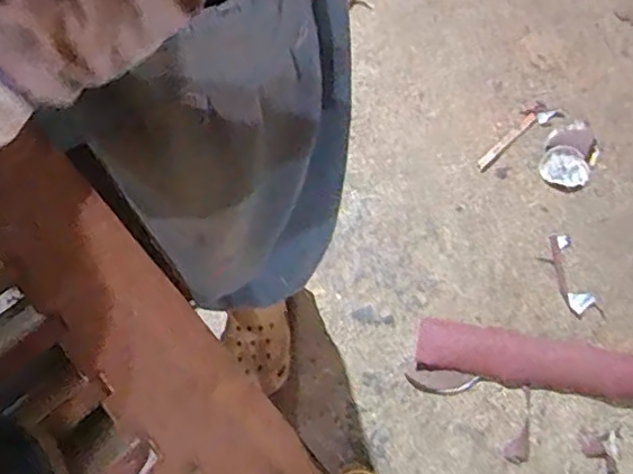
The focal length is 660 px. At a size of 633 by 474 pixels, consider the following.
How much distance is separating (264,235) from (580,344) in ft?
2.305

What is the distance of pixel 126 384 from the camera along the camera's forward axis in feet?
1.079

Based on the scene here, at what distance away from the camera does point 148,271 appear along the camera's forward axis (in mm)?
349

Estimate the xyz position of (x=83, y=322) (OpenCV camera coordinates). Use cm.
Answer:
(-12.2, 4.5, 34.0)

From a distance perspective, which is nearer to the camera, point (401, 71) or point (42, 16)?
point (42, 16)

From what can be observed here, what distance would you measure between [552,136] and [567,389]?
487mm

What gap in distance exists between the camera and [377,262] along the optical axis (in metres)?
1.201

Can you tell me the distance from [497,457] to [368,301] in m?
0.326

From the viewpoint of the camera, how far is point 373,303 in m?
1.172

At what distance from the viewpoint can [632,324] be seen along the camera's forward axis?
1173mm

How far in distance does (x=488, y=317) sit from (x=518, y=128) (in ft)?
1.296

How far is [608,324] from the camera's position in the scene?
46.14 inches

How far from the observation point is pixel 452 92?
53.05 inches

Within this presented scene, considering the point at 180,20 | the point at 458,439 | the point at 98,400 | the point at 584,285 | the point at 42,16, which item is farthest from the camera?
the point at 584,285

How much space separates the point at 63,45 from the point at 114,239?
138 mm

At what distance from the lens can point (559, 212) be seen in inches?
49.24

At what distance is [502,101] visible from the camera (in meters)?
1.349

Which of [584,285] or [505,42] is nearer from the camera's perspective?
[584,285]

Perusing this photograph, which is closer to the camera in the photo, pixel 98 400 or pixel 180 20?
pixel 180 20

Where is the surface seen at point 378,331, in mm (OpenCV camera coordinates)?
(106, 164, 1152)

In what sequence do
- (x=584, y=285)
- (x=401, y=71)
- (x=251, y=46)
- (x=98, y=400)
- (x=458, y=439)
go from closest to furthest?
1. (x=98, y=400)
2. (x=251, y=46)
3. (x=458, y=439)
4. (x=584, y=285)
5. (x=401, y=71)

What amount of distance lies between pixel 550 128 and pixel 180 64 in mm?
1016

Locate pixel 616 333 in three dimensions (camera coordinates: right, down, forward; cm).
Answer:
(51.5, 16.5, 116.6)
